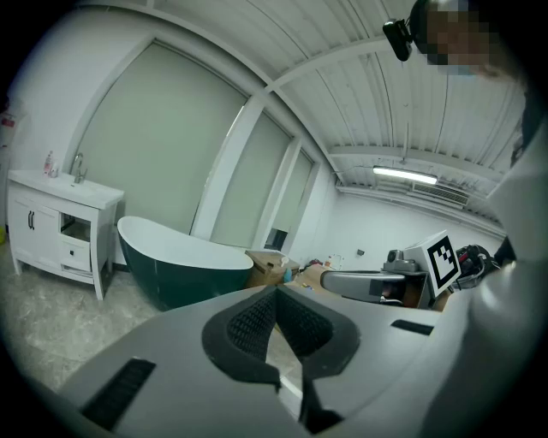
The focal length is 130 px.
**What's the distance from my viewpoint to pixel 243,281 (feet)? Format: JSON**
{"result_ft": 3.9}

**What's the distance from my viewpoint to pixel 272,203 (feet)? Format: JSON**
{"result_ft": 6.8}

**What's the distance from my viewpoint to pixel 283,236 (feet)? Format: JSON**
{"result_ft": 9.3}

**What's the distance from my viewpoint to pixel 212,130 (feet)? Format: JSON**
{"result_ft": 4.2}

